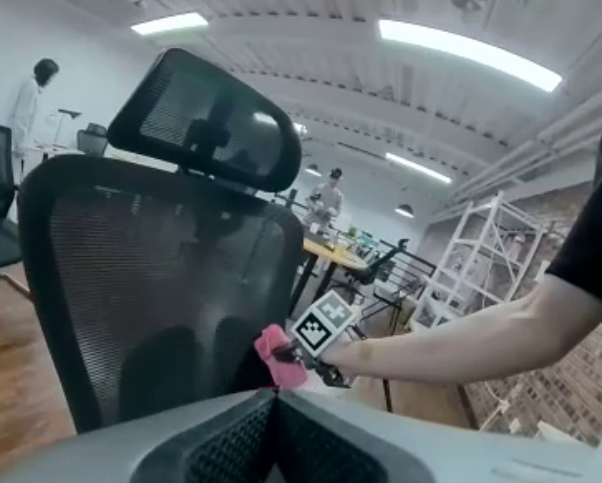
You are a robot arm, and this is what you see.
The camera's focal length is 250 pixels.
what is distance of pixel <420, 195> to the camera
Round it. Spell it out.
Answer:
one hundred eighty-two inches
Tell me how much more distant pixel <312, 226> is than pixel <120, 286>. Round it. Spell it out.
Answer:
seventy-five inches
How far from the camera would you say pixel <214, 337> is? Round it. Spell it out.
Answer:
fifteen inches
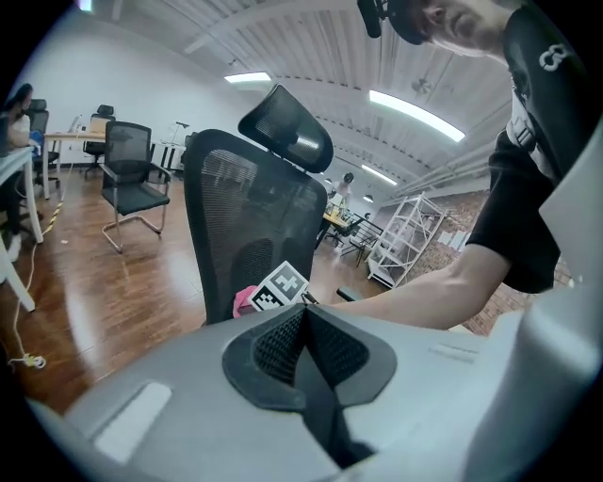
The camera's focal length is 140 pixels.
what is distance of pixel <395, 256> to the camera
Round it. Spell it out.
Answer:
one hundred eight inches
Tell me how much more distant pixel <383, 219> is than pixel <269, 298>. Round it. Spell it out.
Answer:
one hundred fifty-five inches
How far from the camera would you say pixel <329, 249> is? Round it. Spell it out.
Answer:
one hundred seventeen inches
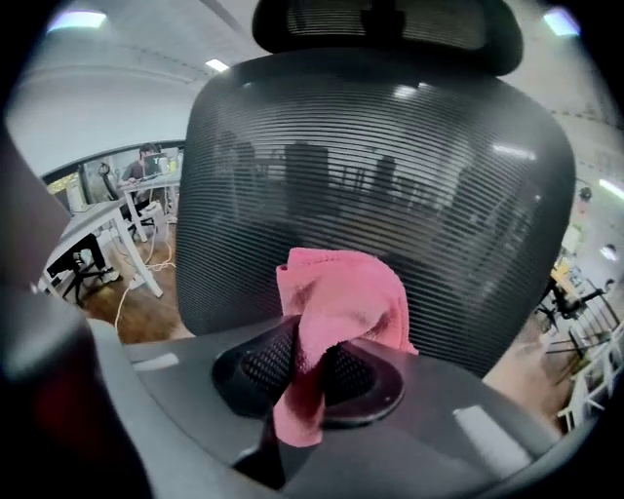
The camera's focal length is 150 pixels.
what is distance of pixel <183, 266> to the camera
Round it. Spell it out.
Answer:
six inches
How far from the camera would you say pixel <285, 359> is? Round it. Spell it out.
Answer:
three inches
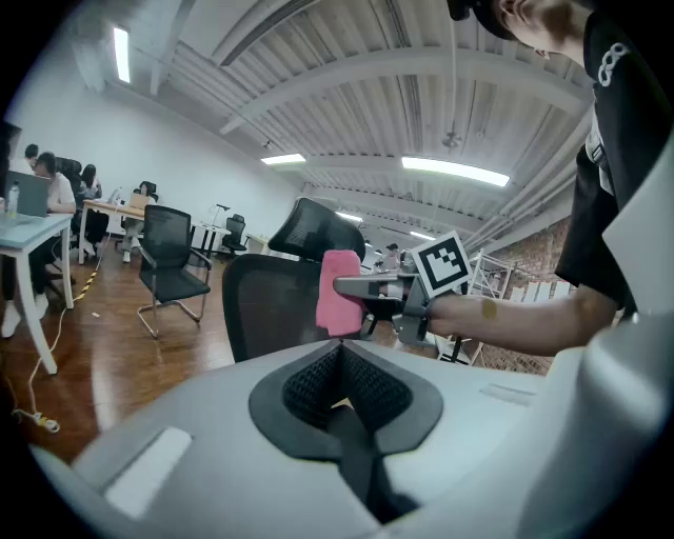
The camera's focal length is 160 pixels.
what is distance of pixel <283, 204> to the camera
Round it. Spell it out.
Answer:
one hundred sixty inches
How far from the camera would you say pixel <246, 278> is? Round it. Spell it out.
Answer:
twelve inches
